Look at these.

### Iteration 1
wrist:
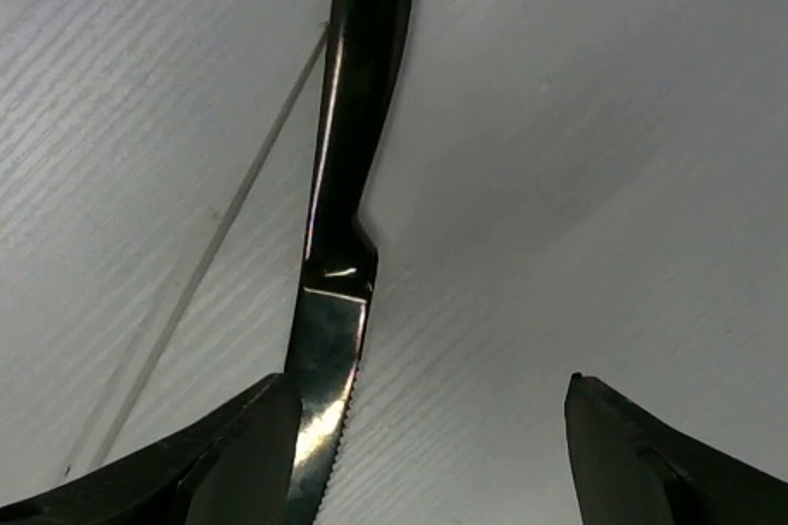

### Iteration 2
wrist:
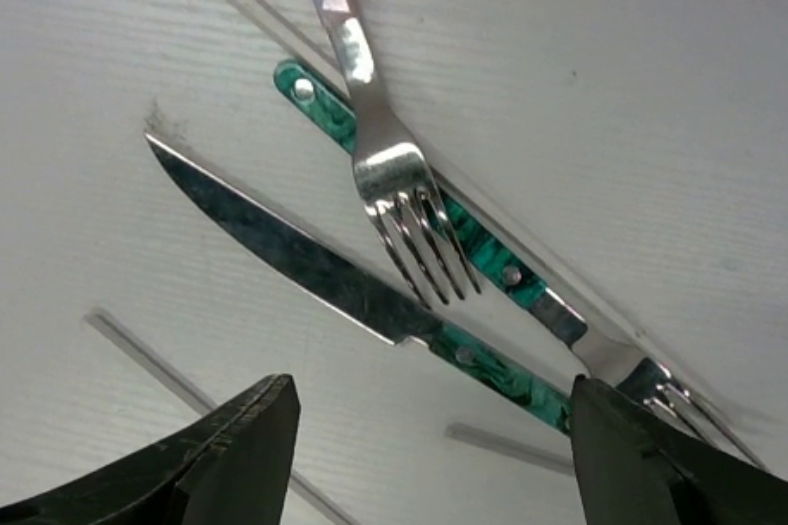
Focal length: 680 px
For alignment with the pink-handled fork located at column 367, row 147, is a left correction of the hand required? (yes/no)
yes
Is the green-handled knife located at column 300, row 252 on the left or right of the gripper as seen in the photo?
left
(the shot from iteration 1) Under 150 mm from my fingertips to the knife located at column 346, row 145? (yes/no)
yes
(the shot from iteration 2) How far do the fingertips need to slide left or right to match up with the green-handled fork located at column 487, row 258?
19 mm right
